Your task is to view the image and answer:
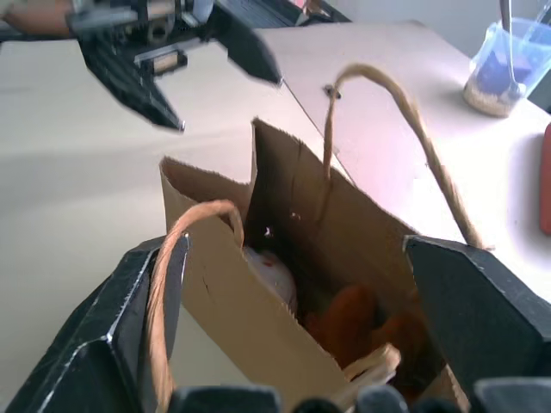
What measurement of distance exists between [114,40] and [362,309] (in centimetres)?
21.5

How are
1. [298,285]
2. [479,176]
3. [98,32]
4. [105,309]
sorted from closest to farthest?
[105,309] → [98,32] → [298,285] → [479,176]

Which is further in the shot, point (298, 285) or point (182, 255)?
point (298, 285)

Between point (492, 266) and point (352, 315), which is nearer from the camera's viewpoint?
point (492, 266)

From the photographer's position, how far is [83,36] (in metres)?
0.177

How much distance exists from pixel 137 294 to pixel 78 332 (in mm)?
12

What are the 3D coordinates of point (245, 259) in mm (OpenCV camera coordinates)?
(-11, 24, 154)

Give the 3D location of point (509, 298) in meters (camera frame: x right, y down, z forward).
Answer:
(0.045, 0.017, 0.063)

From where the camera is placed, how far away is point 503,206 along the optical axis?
0.399 m

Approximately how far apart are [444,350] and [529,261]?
0.349 m

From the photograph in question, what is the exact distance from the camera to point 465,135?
1.624 ft

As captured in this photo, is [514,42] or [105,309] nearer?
[105,309]

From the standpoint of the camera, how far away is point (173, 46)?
0.660 ft

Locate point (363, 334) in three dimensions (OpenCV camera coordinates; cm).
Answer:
(5.9, 8.1, 21.5)

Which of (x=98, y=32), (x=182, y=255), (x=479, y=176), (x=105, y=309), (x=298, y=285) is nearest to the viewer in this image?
(x=105, y=309)

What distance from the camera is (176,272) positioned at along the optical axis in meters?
0.082

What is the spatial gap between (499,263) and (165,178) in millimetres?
154

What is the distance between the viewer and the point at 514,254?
354 mm

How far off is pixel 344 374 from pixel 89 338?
0.105m

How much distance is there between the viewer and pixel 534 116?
0.557 metres

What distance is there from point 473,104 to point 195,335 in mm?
558

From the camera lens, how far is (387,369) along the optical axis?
0.115m

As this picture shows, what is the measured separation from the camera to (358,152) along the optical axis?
43.0 cm
